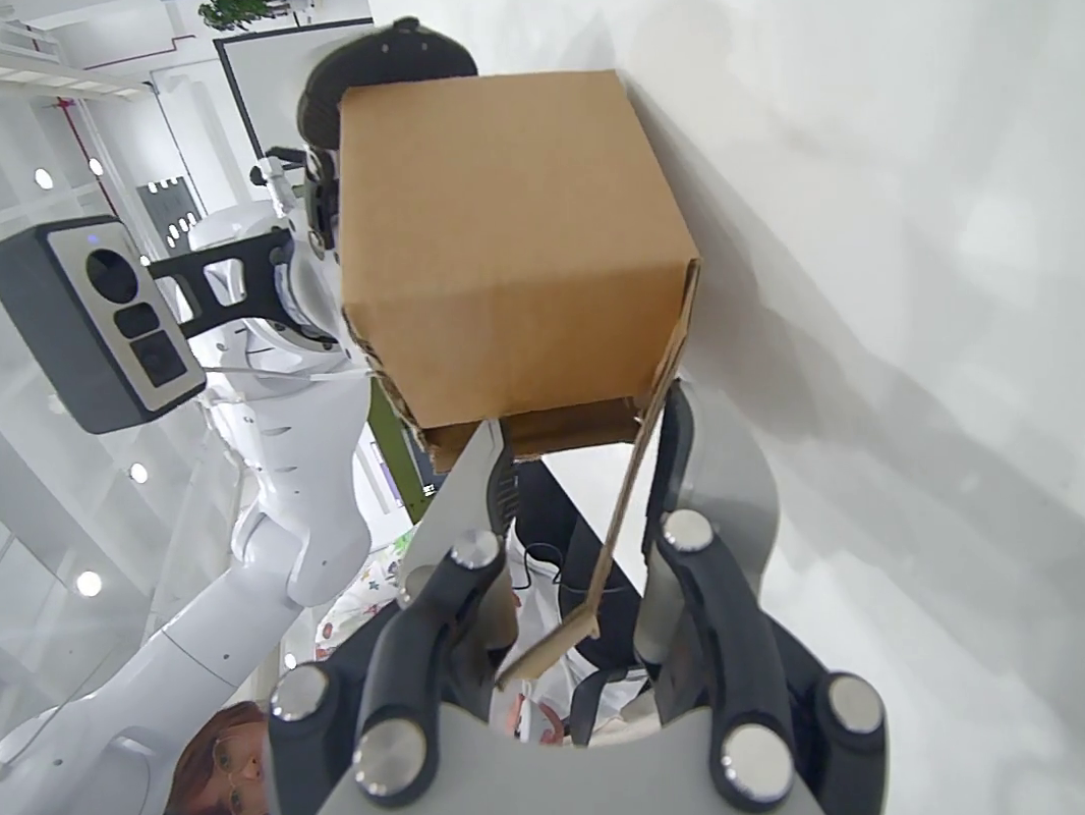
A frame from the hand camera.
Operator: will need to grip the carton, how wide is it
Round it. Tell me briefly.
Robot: The real width of the carton is roughly 0.07 meters.
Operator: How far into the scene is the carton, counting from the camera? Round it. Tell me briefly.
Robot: Looking through the camera, the carton is about 0.10 meters away.
